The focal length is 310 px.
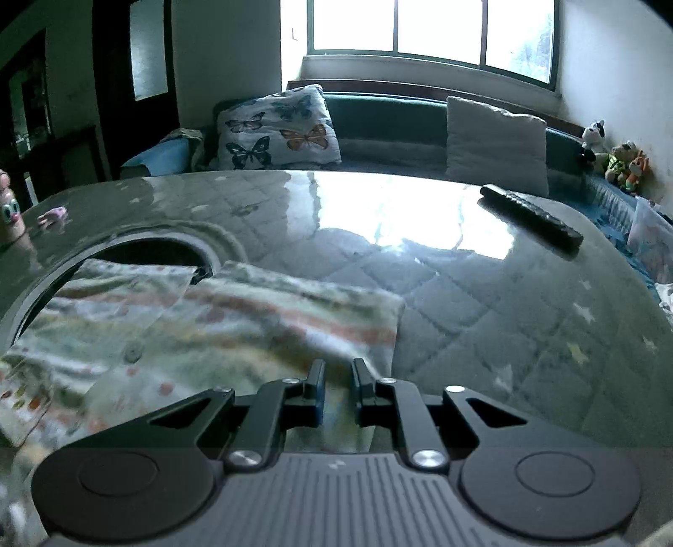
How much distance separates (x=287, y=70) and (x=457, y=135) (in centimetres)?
114.9

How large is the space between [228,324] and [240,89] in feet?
6.45

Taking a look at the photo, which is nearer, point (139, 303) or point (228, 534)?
point (228, 534)

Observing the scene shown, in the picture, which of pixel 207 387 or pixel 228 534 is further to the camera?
pixel 207 387

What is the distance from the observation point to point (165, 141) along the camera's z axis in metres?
1.38

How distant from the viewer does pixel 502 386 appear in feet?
0.56

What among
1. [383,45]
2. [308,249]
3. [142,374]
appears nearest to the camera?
[142,374]

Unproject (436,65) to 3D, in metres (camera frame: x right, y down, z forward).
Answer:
(0.750, -1.686, 1.806)

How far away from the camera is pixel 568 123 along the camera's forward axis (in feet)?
4.94

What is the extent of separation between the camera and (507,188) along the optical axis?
1.40 m

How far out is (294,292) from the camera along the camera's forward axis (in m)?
0.23

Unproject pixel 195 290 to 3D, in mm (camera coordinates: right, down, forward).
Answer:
(-114, 0, 237)

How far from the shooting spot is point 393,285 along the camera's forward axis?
249 mm

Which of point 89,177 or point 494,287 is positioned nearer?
point 494,287

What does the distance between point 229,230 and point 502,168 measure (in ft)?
5.15

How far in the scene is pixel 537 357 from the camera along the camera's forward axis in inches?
7.32

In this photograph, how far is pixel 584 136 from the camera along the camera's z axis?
1.31 m

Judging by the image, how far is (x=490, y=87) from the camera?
1.81 metres

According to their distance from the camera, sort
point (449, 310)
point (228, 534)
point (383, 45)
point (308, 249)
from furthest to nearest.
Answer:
point (383, 45) → point (308, 249) → point (449, 310) → point (228, 534)

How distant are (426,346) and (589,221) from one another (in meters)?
0.43

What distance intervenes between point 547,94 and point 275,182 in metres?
2.62

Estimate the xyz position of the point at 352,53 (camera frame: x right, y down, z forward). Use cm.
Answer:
(13.0, -187.1, 194.2)

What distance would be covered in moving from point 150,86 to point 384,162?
2083 mm
